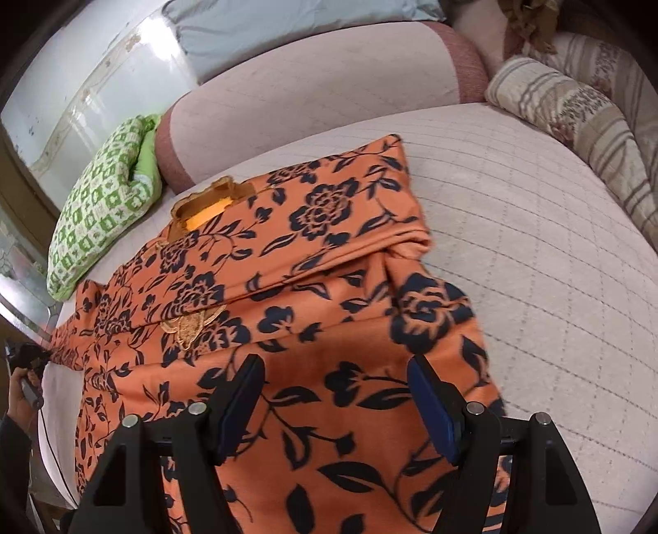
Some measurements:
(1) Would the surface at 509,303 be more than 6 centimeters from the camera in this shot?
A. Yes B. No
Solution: A.
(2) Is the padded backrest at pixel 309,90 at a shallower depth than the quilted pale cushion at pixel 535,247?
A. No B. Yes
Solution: A.
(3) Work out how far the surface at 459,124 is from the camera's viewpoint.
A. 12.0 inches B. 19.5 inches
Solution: A.
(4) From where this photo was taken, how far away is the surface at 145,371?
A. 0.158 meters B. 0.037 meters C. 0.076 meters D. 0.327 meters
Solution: A.
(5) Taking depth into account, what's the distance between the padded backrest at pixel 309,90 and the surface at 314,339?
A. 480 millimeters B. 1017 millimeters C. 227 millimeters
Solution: A.
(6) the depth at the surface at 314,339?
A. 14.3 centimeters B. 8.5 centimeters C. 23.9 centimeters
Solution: A.
